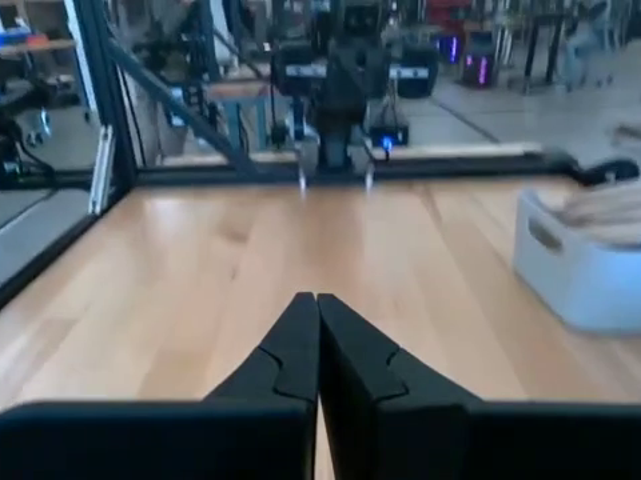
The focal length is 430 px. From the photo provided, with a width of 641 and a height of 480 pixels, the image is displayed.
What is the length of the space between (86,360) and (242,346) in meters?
0.13

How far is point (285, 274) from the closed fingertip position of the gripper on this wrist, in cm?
36.1

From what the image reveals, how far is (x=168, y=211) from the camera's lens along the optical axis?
634 mm

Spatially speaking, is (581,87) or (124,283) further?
(581,87)

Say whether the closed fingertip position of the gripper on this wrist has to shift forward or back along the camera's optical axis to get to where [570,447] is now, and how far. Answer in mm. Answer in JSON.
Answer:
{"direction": "back", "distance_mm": 73}

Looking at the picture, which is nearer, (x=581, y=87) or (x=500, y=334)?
(x=500, y=334)

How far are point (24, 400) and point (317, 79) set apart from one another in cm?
44.7

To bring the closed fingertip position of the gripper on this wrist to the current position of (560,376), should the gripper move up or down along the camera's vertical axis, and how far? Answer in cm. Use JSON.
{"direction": "down", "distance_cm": 8.2}

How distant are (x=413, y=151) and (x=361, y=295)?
1.610ft

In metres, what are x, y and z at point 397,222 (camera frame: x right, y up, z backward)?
(0.098, 0.024, -0.580)

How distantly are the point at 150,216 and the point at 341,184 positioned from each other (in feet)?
1.00

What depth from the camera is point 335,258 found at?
49.7 centimetres

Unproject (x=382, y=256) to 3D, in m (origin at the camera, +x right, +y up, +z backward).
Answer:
(0.068, -0.019, -0.499)

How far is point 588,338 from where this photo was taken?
1.229 feet

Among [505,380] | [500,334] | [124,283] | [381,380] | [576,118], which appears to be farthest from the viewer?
[576,118]

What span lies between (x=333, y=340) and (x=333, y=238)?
18.17 inches

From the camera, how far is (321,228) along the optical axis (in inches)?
22.33

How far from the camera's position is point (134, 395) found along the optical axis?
1.027ft

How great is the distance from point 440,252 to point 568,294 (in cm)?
14.7

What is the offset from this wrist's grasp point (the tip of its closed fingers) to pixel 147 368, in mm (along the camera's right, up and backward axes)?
(-139, -86, -228)

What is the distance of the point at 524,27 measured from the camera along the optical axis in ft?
14.67

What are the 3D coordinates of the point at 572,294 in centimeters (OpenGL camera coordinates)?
(20.4, -4.4, -37.5)

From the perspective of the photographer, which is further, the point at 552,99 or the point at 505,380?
the point at 552,99

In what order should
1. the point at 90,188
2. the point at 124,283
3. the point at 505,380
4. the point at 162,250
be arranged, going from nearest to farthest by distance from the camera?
1. the point at 505,380
2. the point at 124,283
3. the point at 162,250
4. the point at 90,188

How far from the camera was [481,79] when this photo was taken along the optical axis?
4763 mm

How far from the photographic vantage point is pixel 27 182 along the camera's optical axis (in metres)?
0.73

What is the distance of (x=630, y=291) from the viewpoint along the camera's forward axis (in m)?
0.36
